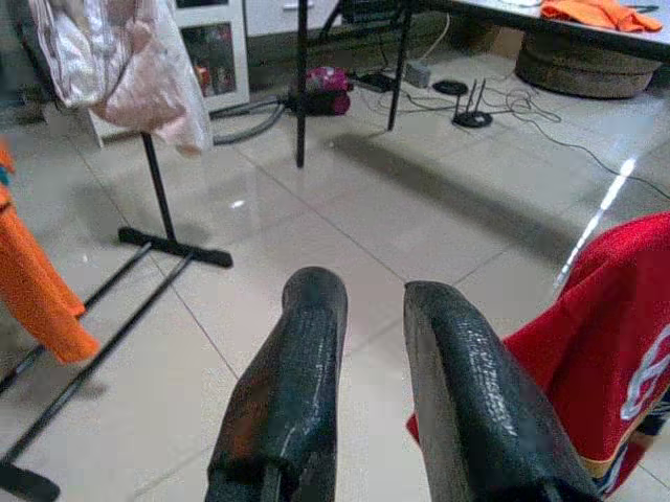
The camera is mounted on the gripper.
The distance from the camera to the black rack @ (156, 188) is 41.8 inches.
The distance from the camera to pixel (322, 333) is 2.8 inches.
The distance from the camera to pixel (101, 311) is 40.1 inches.
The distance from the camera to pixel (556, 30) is 33.0 inches.
